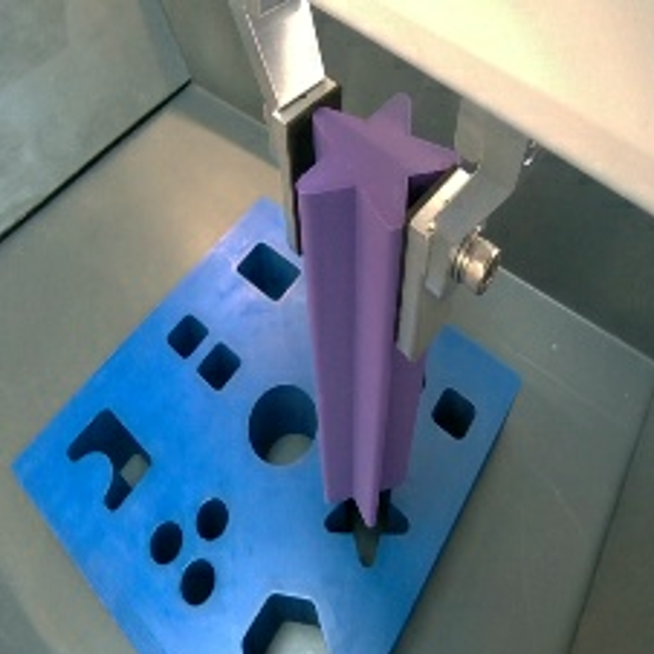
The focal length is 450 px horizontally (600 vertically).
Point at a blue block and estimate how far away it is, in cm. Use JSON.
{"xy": [186, 415], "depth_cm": 28.2}
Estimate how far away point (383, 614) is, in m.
0.227
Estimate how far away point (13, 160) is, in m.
0.435
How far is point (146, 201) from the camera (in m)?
0.447
